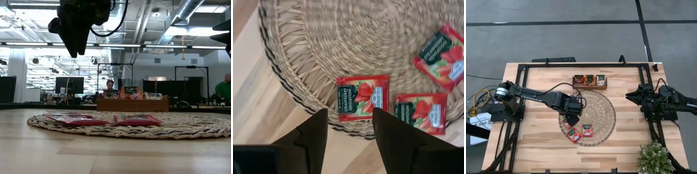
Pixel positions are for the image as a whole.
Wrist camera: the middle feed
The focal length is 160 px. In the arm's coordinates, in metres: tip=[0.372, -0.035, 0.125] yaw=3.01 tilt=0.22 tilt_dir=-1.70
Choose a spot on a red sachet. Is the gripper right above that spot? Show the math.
Red sachet: at (363, 97)
Going straight down, the gripper lands at: (344, 91)
Offset right in the picture ≈ 0.028 m
Offset up in the picture ≈ -0.008 m
Picture right, in the arm's axes = (cos(yaw), sin(yaw)) = (cos(3.01), sin(3.01)) = (-0.991, 0.131)
Picture up, in the arm's axes = (-sin(yaw), cos(yaw)) = (-0.131, -0.991)
Move = offset right * picture right + offset up * picture up = 0.028 * (-0.991, 0.131) + (-0.008) * (-0.131, -0.991) = (-0.027, 0.012) m
Goal = tip + move = (0.372, -0.035) + (-0.027, 0.012) = (0.345, -0.023) m
Length of the move = sqrt((-0.027)^2 + 0.012^2) = 0.030 m
Lined up (within 0.02 m)? 0.030 >= 0.02, so no
